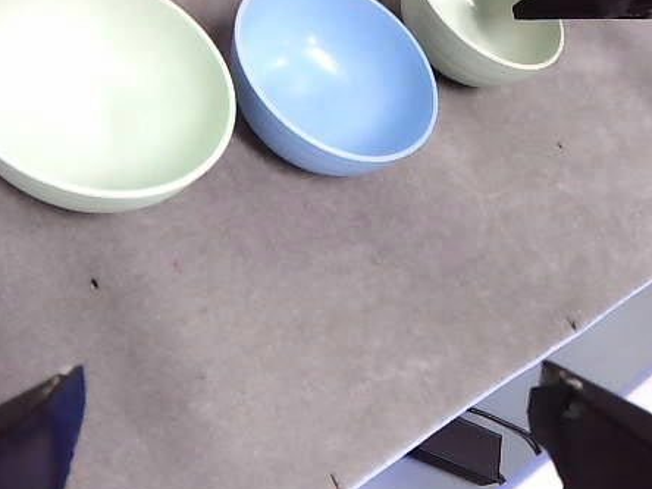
the spot at column 52, row 357 vs the spot at column 347, row 253, which is further away
the spot at column 347, row 253
the spot at column 378, row 435 vs the spot at column 455, row 0, which is further away
the spot at column 455, row 0
the spot at column 28, row 24 vs the spot at column 13, row 385, which is further away
the spot at column 28, row 24
